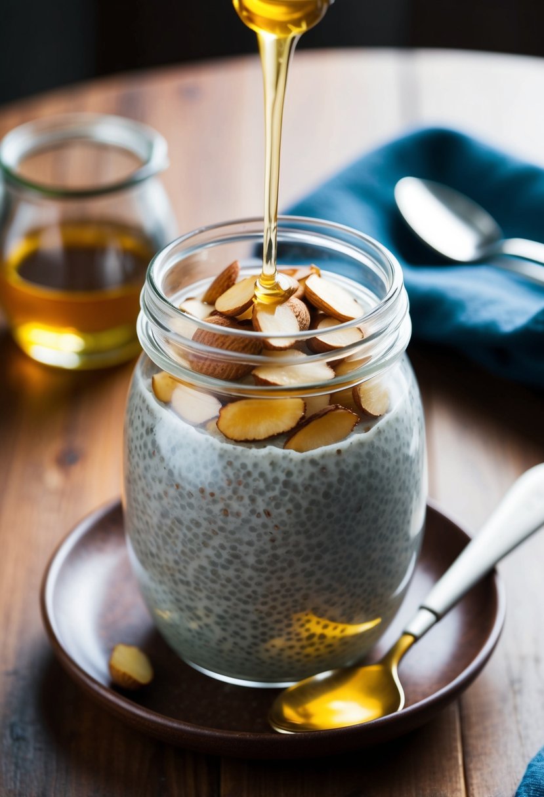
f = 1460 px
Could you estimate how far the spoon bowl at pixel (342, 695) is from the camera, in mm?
399 mm

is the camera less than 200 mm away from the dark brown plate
nope

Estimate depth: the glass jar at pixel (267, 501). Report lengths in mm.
367 mm

